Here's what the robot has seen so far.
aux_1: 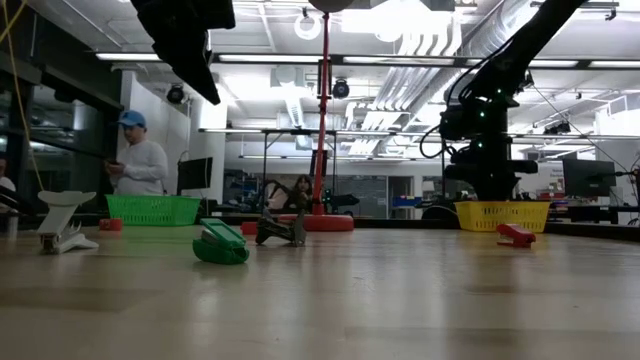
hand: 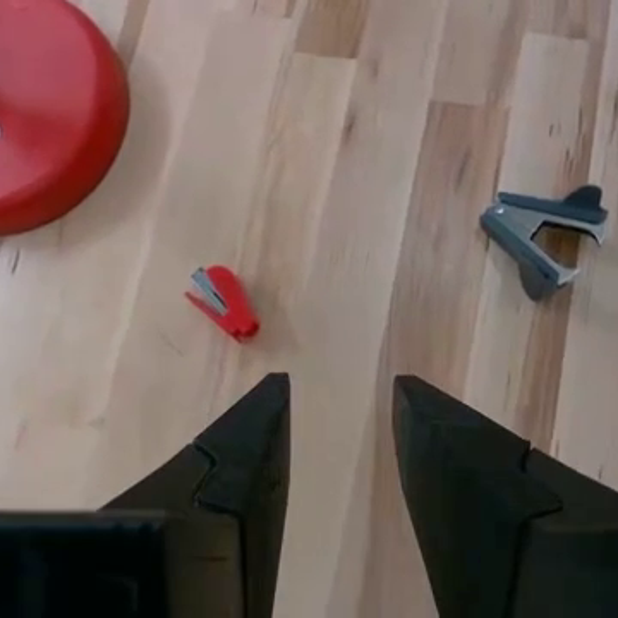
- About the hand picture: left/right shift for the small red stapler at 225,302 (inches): 1.8 left
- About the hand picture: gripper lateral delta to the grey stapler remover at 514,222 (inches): 3.9 right
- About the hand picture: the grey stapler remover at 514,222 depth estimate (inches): 10.8
